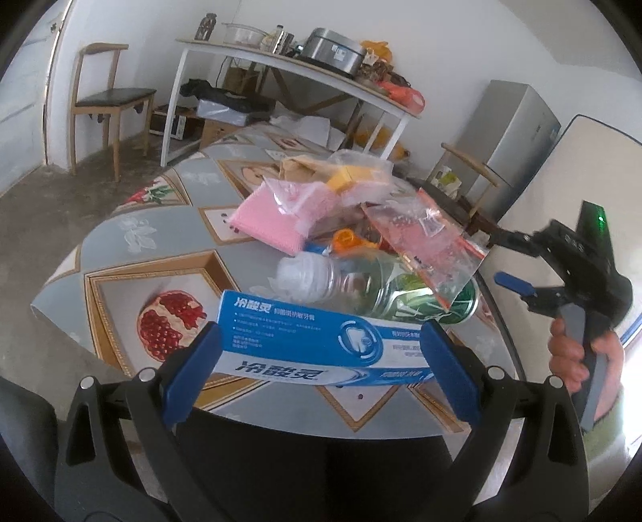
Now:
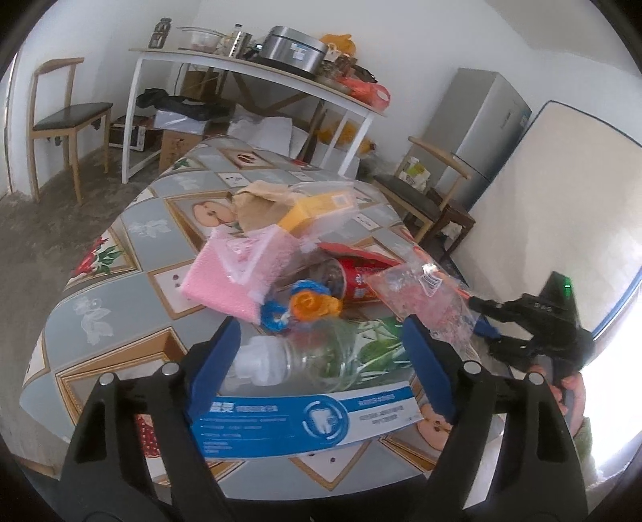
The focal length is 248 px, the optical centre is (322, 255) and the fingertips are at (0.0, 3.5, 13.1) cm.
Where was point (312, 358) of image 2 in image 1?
[353, 277]
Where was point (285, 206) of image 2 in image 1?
[327, 175]
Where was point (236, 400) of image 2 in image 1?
[275, 303]
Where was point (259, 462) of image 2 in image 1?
[285, 385]
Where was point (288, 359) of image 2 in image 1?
[331, 276]
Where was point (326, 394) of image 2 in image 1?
[362, 317]
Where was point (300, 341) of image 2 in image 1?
[342, 262]
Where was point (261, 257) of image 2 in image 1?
[309, 198]
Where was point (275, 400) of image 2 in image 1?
[313, 311]
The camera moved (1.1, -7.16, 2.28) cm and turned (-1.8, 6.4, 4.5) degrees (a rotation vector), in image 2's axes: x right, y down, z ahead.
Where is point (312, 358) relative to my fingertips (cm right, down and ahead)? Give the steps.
Match in image 1: (353, 277)
Lens distortion: too large to triangulate
Depth by eye ≈ 18.1 cm
Right of the camera ≈ -0.7 cm
Down from the camera ≈ 8.1 cm
From the fingertips = (right, down, depth) − fingertips = (-0.7, 8.1, 18.1) − (0.0, 3.5, 13.1) = (-0.7, 4.6, 5.0) cm
Would the fingertips close on that exact spot? no
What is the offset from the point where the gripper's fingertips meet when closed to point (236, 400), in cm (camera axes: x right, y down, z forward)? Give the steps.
Match in image 1: (275, 303)
Lens distortion: too large to triangulate
Depth by eye ≈ 14.7 cm
Right of the camera ≈ -6.1 cm
Down from the camera ≈ 10.4 cm
From the fingertips = (right, down, depth) − fingertips = (-6.1, 10.4, 14.7) − (0.0, 3.5, 13.1) = (-6.1, 6.9, 1.6) cm
Would the fingertips close on that exact spot? no
